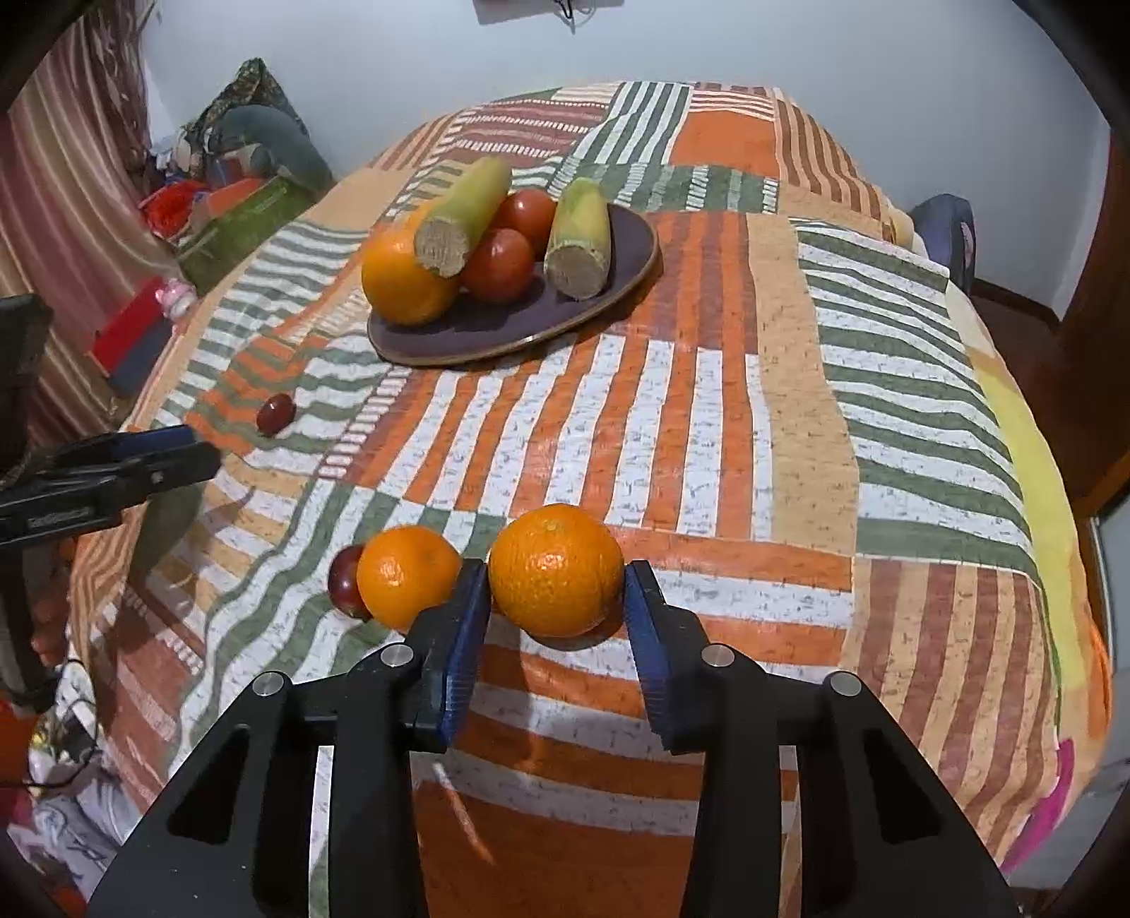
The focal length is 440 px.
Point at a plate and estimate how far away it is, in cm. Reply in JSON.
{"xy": [472, 330], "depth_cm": 24.3}
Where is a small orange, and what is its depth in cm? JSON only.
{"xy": [555, 568], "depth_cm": 10.5}
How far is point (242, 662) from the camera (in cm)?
11.4
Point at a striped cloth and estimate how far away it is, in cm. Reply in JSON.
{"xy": [806, 431], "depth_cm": 14.3}
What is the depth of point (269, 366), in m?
0.283
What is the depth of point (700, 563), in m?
0.126
